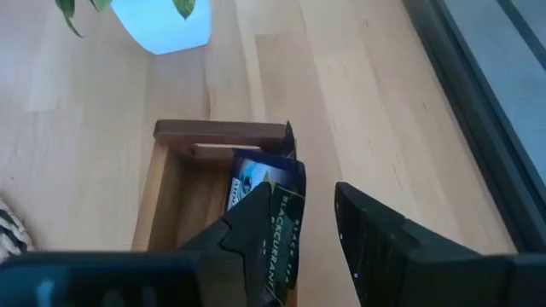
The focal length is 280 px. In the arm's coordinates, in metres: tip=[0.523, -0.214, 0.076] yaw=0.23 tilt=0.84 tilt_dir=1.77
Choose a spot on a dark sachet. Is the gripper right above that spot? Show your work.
Dark sachet: pixel (277, 205)
Where the gripper would land: (297, 201)
Error right in the picture ≈ -0.008 m
Error up in the picture ≈ -0.001 m
Picture right, in the arm's axes = (cos(yaw), sin(yaw)) = (cos(0.23), sin(0.23)) = (0.974, 0.228)
Picture up, in the arm's axes = (-sin(yaw), cos(yaw)) = (-0.228, 0.974)
Move = error right × picture right + error up × picture up = -0.008 × (0.974, 0.228) + (-0.001) × (-0.228, 0.974) = (-0.008, -0.003) m
Target = tip + move = (0.523, -0.214) + (-0.008, -0.003) = (0.515, -0.217) m
Length of the move = √((-0.008)² + (-0.003)²) = 0.009 m
Lined up (within 0.02 m)? 0.009 < 0.02, so yes
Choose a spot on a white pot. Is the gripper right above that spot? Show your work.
White pot: pixel (162, 25)
Where the gripper would land: (297, 201)
Error right in the picture ≈ -0.091 m
Error up in the picture ≈ 0.145 m
Picture right, in the arm's axes = (cos(yaw), sin(yaw)) = (cos(0.23), sin(0.23)) = (0.974, 0.228)
Picture up, in the arm's axes = (-sin(yaw), cos(yaw)) = (-0.228, 0.974)
Move = error right × picture right + error up × picture up = -0.091 × (0.974, 0.228) + 0.145 × (-0.228, 0.974) = (-0.122, 0.120) m
Target = tip + move = (0.523, -0.214) + (-0.122, 0.120) = (0.401, -0.094) m
Length of the move = √((-0.122)² + 0.120²) = 0.171 m
Lined up (within 0.02 m)? 0.171 ≥ 0.02, so no
